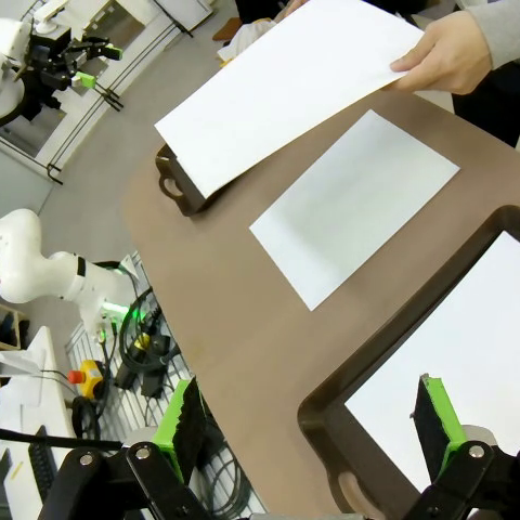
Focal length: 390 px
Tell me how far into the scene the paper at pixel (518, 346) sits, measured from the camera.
It's about 395 mm away.
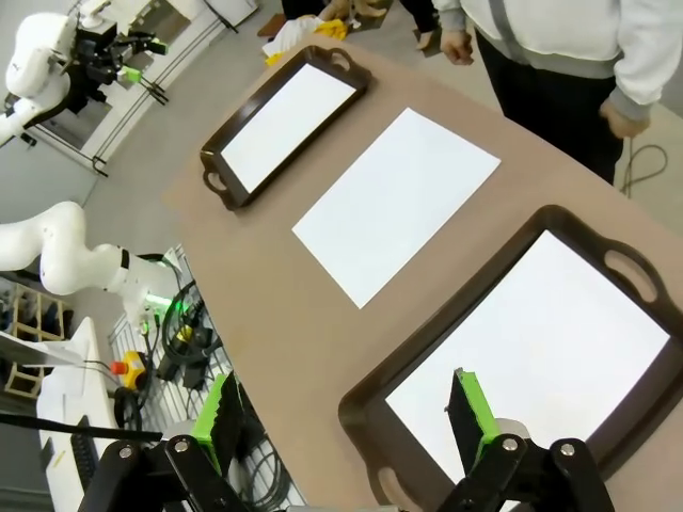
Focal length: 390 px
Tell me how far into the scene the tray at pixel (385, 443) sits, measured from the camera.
It's about 447 mm away.
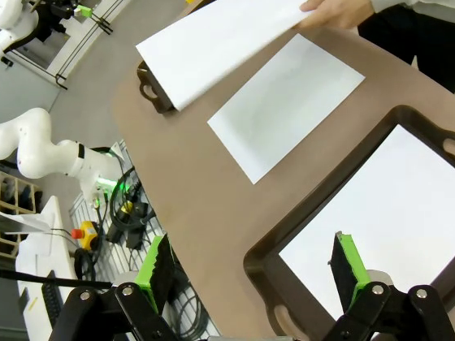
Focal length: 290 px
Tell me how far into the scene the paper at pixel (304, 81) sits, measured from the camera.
It's about 581 mm away.
